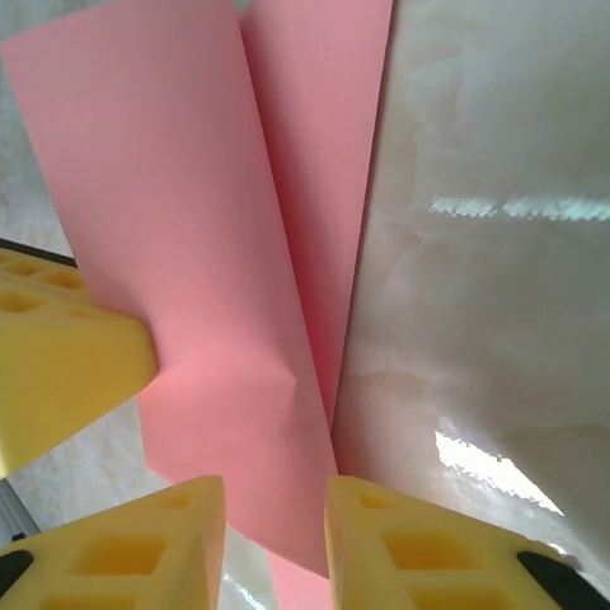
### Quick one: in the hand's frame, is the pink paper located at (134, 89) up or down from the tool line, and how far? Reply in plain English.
2.7 in up relative to the gripper axis.

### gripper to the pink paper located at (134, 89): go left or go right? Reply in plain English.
Left, no doubt.

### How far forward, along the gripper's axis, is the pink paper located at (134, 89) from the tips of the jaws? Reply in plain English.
Approximately 1.7 in.

